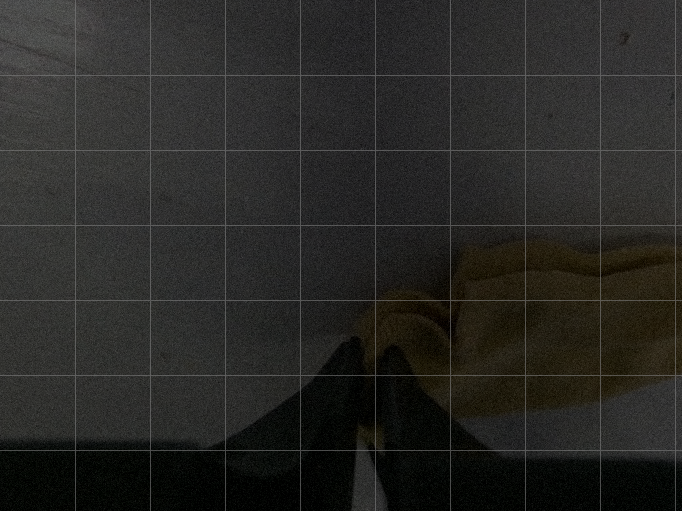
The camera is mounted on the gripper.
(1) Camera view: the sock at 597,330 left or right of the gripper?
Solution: Right
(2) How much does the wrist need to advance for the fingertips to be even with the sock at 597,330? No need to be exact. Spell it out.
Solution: Two centimetres
